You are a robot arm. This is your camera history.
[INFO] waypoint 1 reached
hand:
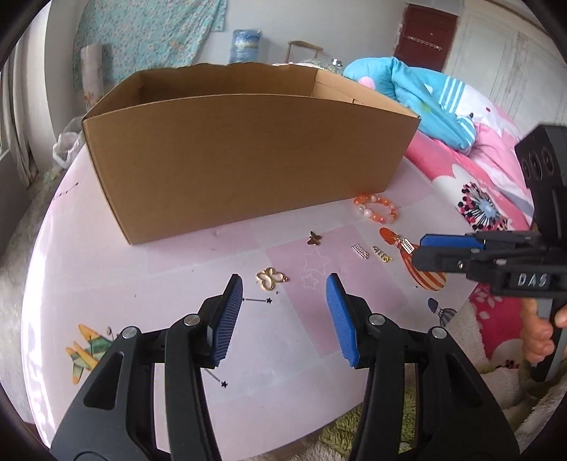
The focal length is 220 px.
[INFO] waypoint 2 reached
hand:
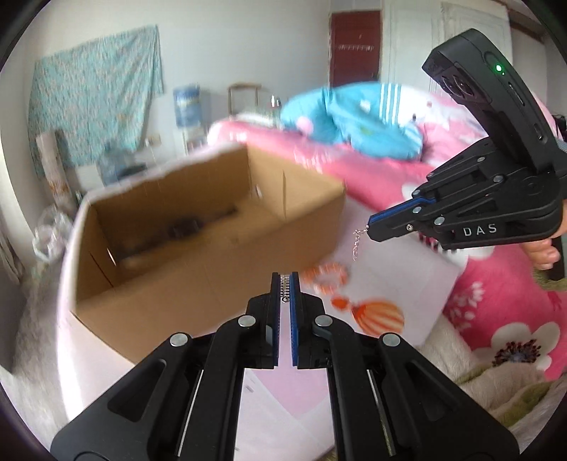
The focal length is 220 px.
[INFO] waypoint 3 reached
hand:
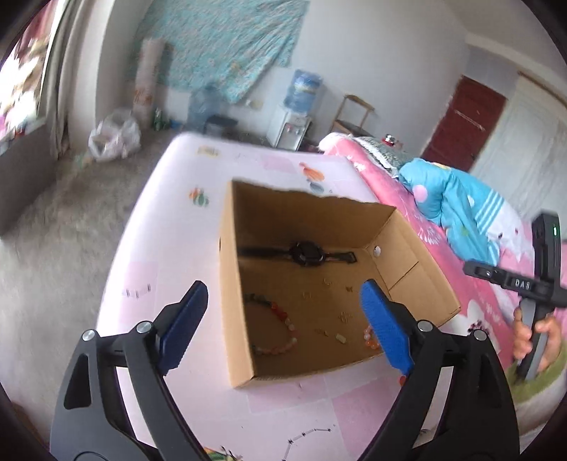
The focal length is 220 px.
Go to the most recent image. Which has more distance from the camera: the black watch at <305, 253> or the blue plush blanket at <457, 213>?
The blue plush blanket.
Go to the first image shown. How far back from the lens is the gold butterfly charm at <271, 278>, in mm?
That's 157 mm.
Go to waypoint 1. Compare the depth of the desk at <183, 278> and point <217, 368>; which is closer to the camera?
Point <217, 368>, I think.
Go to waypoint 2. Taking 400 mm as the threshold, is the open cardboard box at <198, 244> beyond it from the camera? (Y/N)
N
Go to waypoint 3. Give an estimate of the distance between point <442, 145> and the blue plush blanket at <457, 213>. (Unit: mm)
Around 2670 mm, point to point.
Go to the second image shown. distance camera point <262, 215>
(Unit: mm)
I'd estimate 380 mm.
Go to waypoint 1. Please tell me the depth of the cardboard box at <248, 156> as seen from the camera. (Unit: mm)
Roughly 140 mm from the viewpoint.
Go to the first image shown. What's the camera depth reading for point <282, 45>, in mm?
Estimated at 1571 mm.
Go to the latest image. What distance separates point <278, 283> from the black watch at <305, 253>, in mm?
71 mm or so.
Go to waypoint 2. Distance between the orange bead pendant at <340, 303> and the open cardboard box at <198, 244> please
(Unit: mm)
Best guess: 222 mm.
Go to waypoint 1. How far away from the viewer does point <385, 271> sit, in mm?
Estimated at 179 mm.
